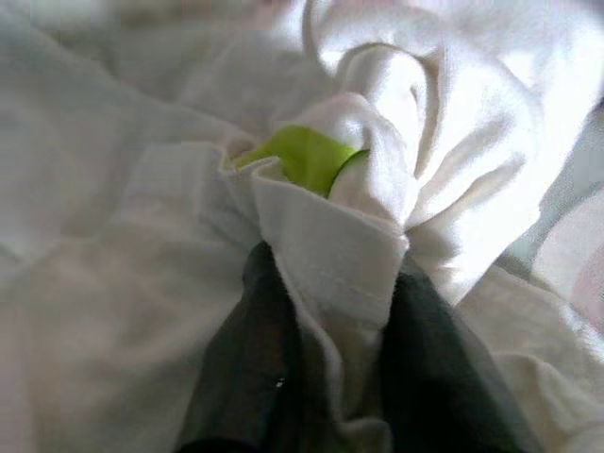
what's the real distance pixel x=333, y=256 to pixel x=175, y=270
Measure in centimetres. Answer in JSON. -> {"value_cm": 5.3}
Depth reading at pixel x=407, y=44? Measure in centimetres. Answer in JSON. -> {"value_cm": 8.8}
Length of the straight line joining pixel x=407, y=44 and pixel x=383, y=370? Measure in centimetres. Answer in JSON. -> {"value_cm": 7.2}
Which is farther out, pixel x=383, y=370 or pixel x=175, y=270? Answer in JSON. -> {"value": "pixel x=175, y=270"}
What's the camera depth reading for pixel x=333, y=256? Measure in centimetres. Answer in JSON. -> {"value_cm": 6.2}
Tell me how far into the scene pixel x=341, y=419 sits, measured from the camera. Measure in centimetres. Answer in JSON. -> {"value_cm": 6.3}
